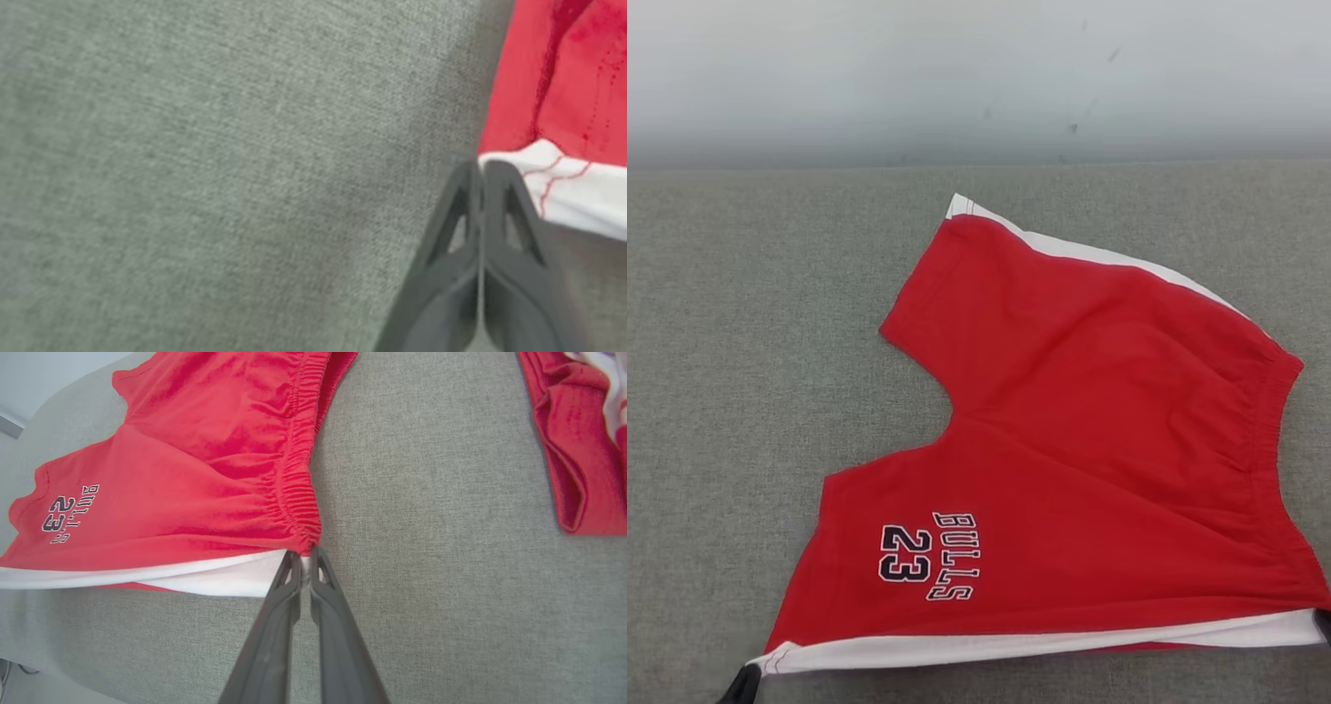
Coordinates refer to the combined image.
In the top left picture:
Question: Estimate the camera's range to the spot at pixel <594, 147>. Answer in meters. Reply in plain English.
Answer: Seen from the camera, the spot at pixel <594, 147> lies at a depth of 0.13 meters.

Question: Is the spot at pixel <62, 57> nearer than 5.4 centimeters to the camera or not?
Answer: No.

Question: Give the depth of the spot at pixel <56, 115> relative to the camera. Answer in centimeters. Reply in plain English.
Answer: The spot at pixel <56, 115> sits 12 centimeters from the camera.

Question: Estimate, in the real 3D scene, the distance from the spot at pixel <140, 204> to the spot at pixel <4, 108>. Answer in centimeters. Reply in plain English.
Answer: The segment joining the spot at pixel <140, 204> and the spot at pixel <4, 108> has a length of 3 centimeters.

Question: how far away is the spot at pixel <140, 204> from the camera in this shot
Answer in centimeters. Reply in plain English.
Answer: The camera sees the spot at pixel <140, 204> at a depth of 12 centimeters.

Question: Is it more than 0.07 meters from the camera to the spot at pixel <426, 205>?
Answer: Yes.

